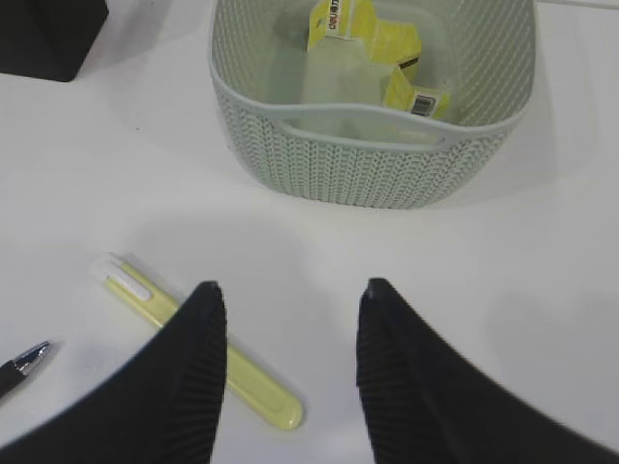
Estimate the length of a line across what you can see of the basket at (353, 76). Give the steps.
Physical size ≈ 14.6 cm
Edge pixels: (212, 76), (534, 76)
Size in pixels = 534 − 212 = 322 px
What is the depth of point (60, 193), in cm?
30.9
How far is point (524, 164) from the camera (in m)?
0.323
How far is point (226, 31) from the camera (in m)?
0.281
